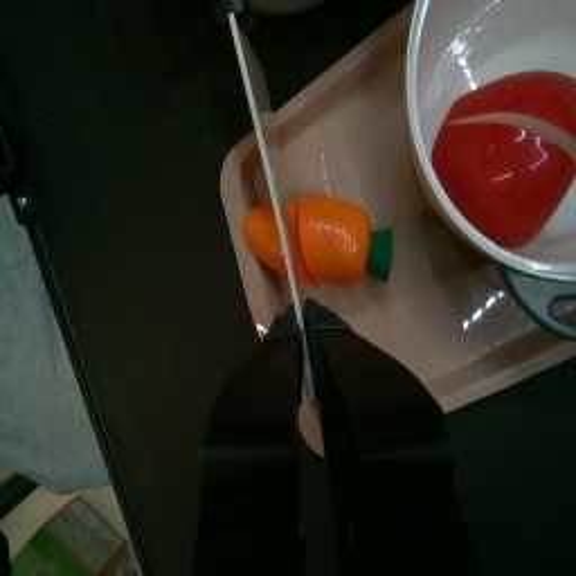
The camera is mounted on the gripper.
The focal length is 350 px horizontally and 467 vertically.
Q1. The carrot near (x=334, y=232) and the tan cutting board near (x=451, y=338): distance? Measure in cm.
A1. 8.1cm

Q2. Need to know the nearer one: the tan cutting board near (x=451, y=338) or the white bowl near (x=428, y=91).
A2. The white bowl

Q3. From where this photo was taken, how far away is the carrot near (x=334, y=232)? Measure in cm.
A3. 17.4cm

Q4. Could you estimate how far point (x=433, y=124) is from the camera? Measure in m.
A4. 0.168m

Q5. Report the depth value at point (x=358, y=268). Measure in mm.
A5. 177mm

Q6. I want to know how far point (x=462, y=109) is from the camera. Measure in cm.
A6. 15.2cm

